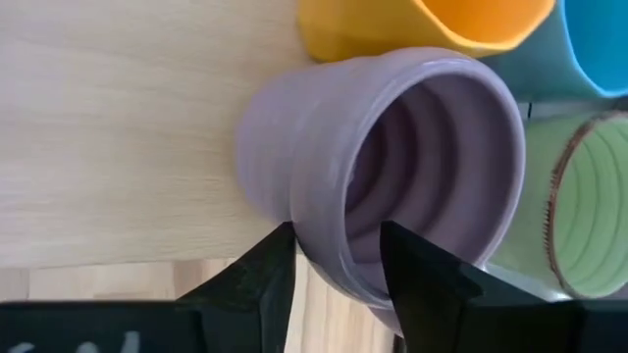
How far back from the lens is point (x=222, y=38)?
a) 41.2 centimetres b) 63.3 centimetres c) 26.8 centimetres d) 17.4 centimetres

d

what is distance of point (x=194, y=17) to the camera
a) 16.8 centimetres b) 29.9 centimetres

a

For this image, determine the depth of point (x=385, y=75).
a) 9.1 centimetres b) 5.2 centimetres c) 15.9 centimetres

a

Does the camera see point (x=234, y=65) at a greater distance than point (x=480, y=118)?
a) No b) Yes

b

Depth reading at point (x=111, y=61)?
a) 15.6 centimetres b) 25.3 centimetres

a

what depth is point (x=213, y=227) at
a) 18.1 centimetres b) 33.3 centimetres

a

